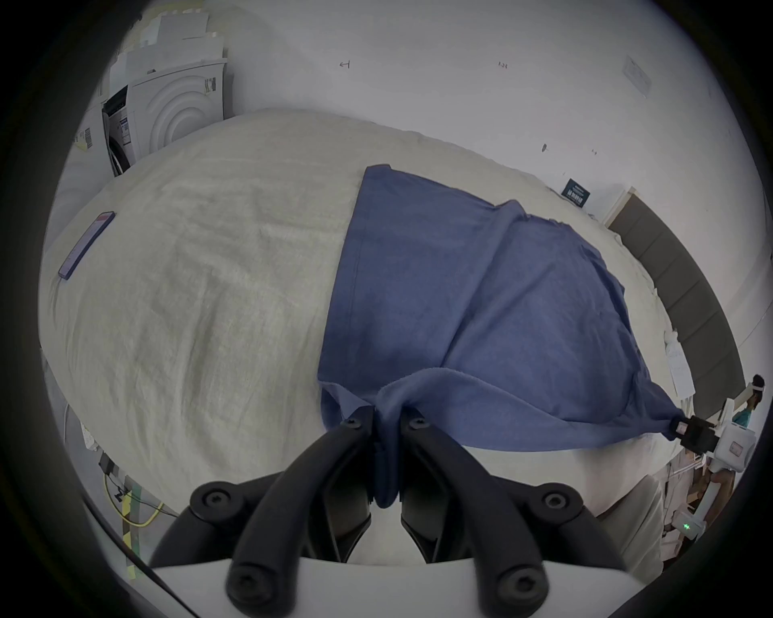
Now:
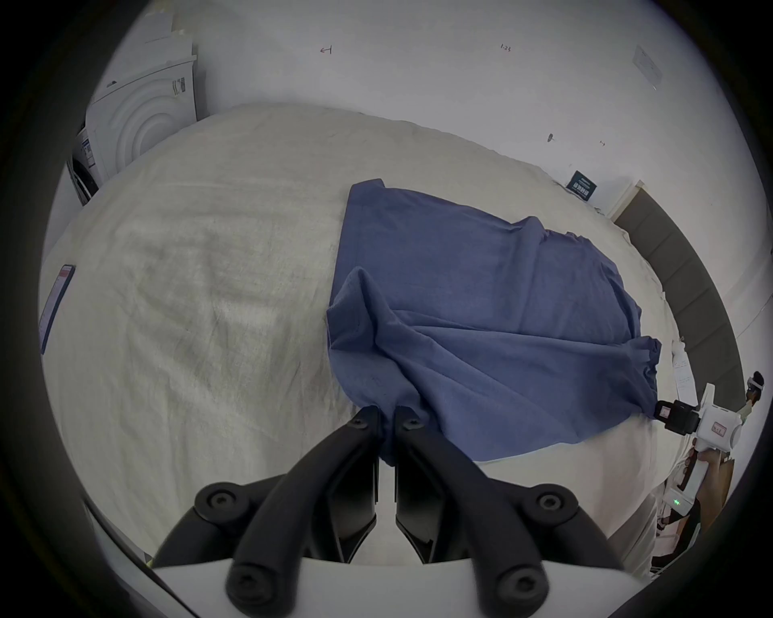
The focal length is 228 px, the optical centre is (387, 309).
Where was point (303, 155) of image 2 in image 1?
[327, 147]
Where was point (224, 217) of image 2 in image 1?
[266, 179]
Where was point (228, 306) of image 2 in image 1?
[271, 227]
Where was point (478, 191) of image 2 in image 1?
[469, 182]
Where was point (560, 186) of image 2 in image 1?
[554, 193]
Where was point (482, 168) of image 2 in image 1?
[476, 168]
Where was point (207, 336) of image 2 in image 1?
[252, 243]
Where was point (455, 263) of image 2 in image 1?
[443, 220]
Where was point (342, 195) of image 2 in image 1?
[359, 173]
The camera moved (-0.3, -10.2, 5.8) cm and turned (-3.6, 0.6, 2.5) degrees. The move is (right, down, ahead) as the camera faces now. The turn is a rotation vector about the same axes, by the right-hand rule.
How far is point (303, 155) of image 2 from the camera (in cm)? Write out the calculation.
Match in image 1: (327, 147)
Lens distortion: too large to triangulate
Estimated depth ≈ 33.0 cm
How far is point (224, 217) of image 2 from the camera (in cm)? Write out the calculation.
Match in image 1: (266, 179)
Lens distortion: too large to triangulate
Estimated depth ≈ 21.9 cm
